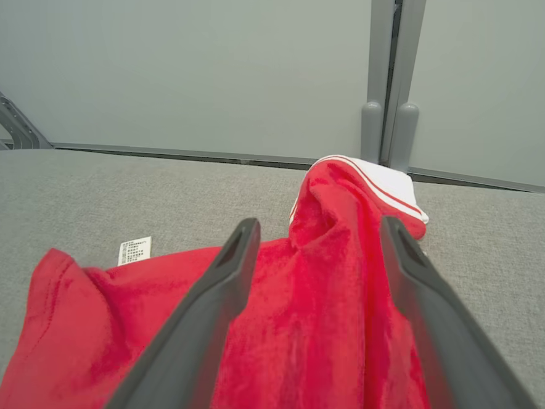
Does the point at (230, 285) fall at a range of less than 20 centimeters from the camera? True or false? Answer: true
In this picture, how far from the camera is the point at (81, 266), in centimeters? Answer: 28.2 centimeters
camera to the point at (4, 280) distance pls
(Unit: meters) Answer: 0.287 meters
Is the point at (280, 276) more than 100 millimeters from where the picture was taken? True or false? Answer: true
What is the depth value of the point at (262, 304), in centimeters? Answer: 22.3 centimeters
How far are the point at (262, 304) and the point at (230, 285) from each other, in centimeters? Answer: 14.9 centimeters
